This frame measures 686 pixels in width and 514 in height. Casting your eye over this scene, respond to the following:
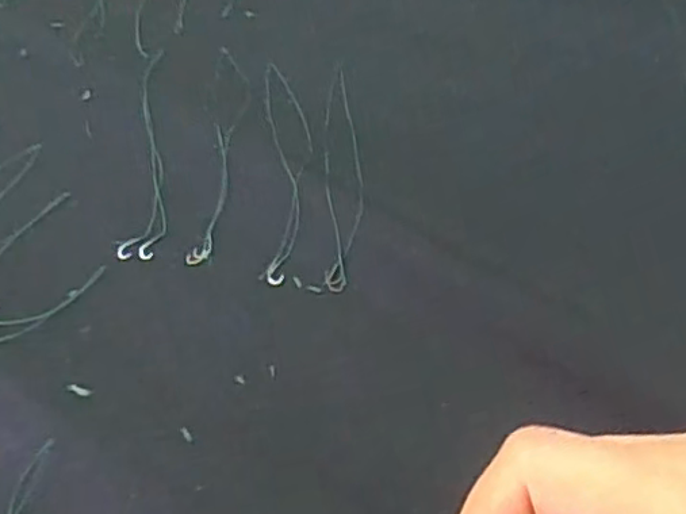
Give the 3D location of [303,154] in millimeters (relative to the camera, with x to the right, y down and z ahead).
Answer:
(-19, -50, 369)

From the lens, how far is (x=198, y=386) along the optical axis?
30.8 centimetres

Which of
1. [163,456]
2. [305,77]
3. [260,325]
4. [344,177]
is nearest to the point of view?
[163,456]

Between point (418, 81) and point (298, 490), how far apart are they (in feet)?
0.745

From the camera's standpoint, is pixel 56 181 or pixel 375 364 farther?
pixel 56 181

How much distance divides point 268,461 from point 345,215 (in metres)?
0.115

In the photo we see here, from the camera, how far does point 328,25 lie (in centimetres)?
44.0

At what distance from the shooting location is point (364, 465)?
0.282 metres

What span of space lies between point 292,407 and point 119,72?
231mm

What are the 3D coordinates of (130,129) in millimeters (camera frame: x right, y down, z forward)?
(-109, -66, 397)

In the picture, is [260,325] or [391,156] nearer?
[260,325]

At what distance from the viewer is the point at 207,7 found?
1.512 ft

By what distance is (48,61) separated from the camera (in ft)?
1.442

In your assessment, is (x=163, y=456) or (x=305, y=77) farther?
(x=305, y=77)

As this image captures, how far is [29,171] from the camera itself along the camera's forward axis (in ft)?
1.281

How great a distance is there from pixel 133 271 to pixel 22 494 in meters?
0.105

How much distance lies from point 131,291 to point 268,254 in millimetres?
63

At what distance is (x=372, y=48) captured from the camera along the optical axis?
425mm

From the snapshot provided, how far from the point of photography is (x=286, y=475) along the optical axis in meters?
0.282

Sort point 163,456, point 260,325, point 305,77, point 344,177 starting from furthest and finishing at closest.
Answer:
point 305,77
point 344,177
point 260,325
point 163,456

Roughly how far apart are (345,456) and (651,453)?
5.76 inches

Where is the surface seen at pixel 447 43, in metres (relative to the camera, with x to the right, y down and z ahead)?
(0.058, -0.119, 0.422)

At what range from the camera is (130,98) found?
0.410 m
